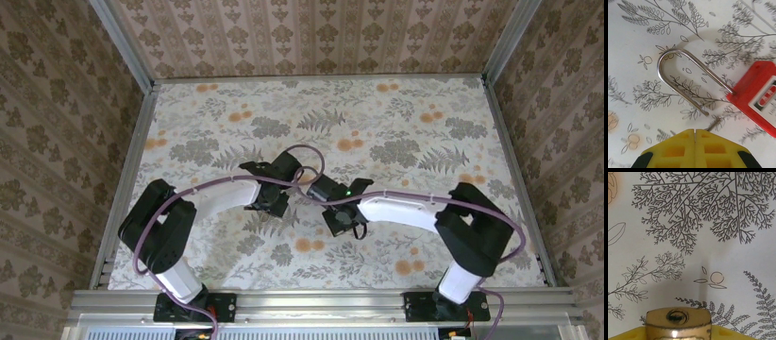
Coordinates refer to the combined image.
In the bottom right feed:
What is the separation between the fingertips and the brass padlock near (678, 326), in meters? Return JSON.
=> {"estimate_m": 0.020}
